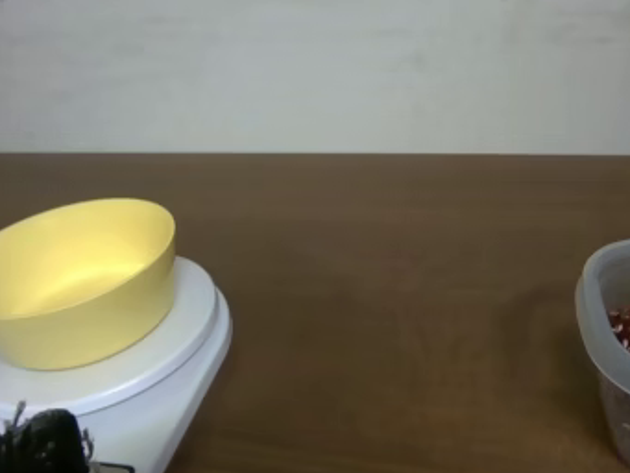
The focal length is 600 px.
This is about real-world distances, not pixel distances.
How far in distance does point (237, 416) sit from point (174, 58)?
1.395ft

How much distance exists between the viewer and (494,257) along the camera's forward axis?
1.439ft

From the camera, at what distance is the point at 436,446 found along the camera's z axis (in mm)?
300

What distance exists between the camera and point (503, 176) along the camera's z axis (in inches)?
21.81

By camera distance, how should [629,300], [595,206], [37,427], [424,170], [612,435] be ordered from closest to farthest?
[37,427]
[612,435]
[629,300]
[595,206]
[424,170]

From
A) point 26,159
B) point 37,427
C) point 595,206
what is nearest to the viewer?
point 37,427

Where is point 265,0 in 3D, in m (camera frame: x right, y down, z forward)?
(-0.046, -0.227, 0.581)

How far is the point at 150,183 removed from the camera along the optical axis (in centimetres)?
62.7

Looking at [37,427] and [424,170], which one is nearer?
[37,427]

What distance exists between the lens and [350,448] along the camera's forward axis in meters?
0.307

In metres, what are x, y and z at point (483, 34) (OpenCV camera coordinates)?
(0.157, -0.189, 0.542)

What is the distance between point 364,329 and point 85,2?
46.8 centimetres

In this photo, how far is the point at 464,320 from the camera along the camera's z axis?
382 mm

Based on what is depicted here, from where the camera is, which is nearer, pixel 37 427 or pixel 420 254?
pixel 37 427

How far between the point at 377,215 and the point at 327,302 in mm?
127

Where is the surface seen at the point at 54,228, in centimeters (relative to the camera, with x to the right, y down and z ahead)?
(-16.0, -0.5, 38.9)

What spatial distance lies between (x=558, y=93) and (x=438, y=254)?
0.227 meters

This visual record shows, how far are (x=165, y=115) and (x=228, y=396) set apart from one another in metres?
0.409

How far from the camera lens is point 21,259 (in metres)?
0.378

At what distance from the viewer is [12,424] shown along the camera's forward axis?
12.48 inches

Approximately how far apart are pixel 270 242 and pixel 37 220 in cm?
17.5

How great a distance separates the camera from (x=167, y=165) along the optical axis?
66.7 centimetres

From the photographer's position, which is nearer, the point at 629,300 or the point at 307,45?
the point at 629,300
